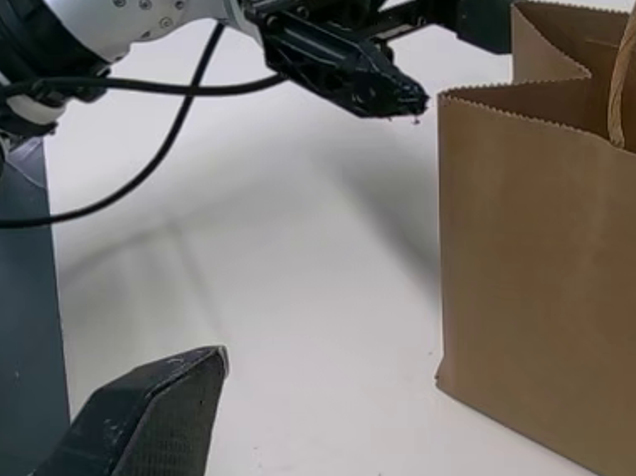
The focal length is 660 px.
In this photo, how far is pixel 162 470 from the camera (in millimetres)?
76

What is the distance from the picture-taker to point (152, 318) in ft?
1.209

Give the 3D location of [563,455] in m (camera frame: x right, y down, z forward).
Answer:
(0.103, 0.091, 0.261)

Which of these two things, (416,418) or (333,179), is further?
(333,179)

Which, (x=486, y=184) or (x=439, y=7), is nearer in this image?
(x=486, y=184)

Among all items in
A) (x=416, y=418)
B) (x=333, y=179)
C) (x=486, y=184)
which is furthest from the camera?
(x=333, y=179)

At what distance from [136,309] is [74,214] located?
86mm

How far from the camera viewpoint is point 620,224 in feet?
0.587

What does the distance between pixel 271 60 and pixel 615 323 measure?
0.172 meters

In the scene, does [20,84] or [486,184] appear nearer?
[486,184]

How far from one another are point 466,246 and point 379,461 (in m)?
0.112

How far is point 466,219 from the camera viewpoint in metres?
0.223

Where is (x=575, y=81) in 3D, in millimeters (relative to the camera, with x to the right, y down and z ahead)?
(89, -54, 224)

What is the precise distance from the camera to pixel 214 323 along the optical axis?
357mm

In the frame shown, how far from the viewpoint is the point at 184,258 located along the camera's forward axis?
0.392 m

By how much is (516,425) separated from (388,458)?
0.058m

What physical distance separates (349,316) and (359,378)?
38 millimetres

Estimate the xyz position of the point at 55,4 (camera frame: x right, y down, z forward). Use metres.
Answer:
(-0.114, -0.102, 0.312)

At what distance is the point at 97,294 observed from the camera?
0.388m

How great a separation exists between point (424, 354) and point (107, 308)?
0.182 metres

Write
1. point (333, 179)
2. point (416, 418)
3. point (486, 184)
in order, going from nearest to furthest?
point (486, 184)
point (416, 418)
point (333, 179)

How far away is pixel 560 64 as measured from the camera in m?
0.234

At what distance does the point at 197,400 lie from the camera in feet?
0.292
